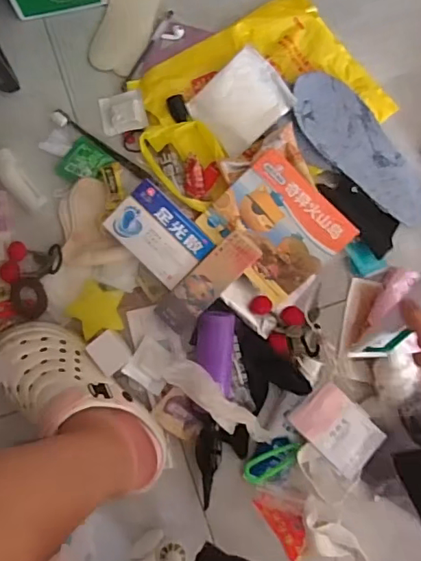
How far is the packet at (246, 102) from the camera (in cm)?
66.0
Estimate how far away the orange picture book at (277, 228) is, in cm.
61.5
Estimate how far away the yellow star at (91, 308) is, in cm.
62.9
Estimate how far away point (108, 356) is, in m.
0.595
